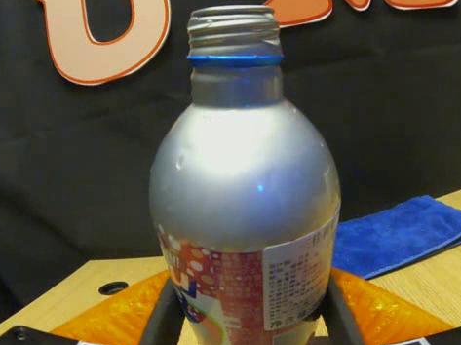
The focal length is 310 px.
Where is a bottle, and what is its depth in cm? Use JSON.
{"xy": [243, 172], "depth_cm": 7.9}
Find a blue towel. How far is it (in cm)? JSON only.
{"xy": [394, 236], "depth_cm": 38.6}
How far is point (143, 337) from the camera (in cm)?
7.7
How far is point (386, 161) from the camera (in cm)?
46.9
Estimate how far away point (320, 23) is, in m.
0.436
